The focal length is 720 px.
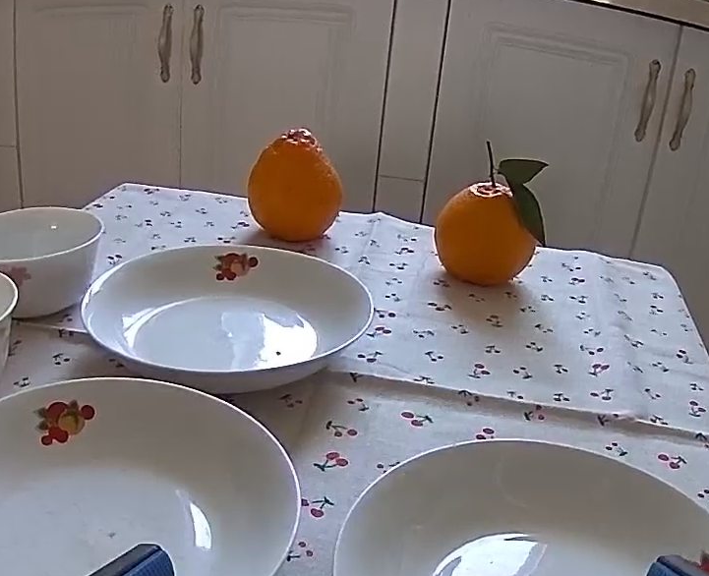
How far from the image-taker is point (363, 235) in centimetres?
66.4

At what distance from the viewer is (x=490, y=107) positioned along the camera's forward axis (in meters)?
1.205

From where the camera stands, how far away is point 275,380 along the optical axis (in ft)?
1.295

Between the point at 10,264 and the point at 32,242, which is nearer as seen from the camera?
the point at 10,264

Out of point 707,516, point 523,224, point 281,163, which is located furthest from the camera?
point 281,163

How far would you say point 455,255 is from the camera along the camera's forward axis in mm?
580

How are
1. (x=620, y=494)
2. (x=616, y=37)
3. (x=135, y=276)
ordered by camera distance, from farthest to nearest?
(x=616, y=37)
(x=135, y=276)
(x=620, y=494)

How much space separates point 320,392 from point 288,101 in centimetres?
93.0

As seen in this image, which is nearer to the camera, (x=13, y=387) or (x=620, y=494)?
(x=620, y=494)

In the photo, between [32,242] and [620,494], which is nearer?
[620,494]

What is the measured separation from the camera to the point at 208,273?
526 mm

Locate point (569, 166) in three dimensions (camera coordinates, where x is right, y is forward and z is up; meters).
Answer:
(0.365, 1.215, 0.215)

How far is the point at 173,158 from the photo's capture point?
134.8cm

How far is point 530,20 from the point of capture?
1129 mm

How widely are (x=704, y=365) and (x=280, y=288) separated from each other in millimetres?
322

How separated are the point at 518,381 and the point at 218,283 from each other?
223mm

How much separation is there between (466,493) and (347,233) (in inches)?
14.88

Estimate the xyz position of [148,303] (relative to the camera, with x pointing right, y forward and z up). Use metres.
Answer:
(-0.142, 0.493, -0.008)

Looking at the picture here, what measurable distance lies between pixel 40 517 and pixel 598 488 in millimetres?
263

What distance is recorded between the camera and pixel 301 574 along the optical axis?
293 millimetres

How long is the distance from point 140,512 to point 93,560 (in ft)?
0.119

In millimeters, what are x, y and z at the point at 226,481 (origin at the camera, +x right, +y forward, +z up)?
(-60, 328, -88)

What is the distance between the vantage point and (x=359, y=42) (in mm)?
1202
